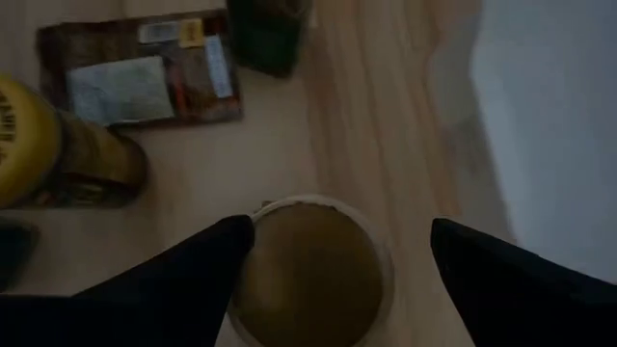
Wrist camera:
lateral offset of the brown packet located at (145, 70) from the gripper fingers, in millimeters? left 116 mm
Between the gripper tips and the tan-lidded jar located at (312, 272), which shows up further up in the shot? the gripper tips
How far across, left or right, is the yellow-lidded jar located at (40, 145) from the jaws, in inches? left 4.1 in
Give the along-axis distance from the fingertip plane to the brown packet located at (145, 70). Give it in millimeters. approx. 111 mm
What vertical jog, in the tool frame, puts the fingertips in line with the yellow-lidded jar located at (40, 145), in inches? up 1.1 in
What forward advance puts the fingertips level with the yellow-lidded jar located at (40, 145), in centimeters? approx. 0.7 cm
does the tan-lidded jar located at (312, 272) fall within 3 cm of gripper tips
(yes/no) yes
